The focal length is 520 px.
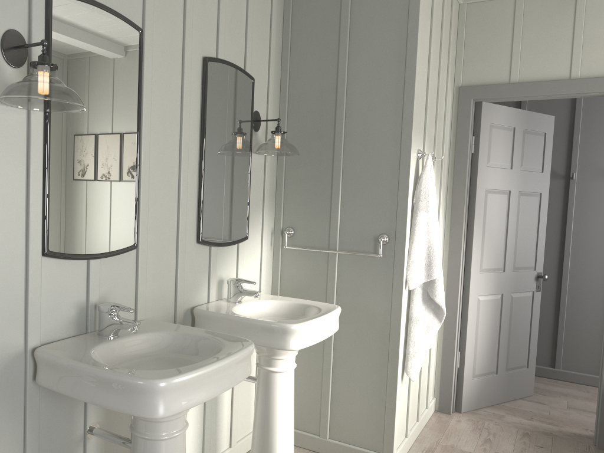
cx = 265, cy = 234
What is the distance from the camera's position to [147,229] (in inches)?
81.4

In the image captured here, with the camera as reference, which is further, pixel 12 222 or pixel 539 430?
pixel 539 430

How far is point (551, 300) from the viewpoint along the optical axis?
14.4ft

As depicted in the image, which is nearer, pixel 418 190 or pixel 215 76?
pixel 215 76

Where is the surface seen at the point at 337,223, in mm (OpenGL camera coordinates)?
(386, 58, -2807)

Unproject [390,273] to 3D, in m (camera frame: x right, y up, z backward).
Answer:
(0.64, -0.20, -2.68)

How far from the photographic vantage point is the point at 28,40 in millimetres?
1576

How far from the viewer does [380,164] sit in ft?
8.83

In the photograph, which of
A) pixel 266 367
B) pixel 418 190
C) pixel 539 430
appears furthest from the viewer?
pixel 539 430

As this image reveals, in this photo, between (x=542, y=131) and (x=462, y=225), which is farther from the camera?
(x=542, y=131)

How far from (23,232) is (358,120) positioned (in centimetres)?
178

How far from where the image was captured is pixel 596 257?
421 centimetres

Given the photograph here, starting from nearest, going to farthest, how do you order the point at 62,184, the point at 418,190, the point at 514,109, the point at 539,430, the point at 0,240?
the point at 0,240
the point at 62,184
the point at 418,190
the point at 539,430
the point at 514,109

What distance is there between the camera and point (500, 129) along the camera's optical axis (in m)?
3.53

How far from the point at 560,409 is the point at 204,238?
2.99 meters

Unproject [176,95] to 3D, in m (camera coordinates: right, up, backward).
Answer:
(-0.37, 0.58, -2.18)

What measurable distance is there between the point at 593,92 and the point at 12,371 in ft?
11.0

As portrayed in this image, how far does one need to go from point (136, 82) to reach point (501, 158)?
2.64m

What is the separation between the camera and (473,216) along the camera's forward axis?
11.4 ft

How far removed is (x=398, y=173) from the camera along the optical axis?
8.68 feet

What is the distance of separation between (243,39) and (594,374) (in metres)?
3.87

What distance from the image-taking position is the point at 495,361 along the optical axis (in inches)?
146

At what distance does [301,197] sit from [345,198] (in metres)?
0.27
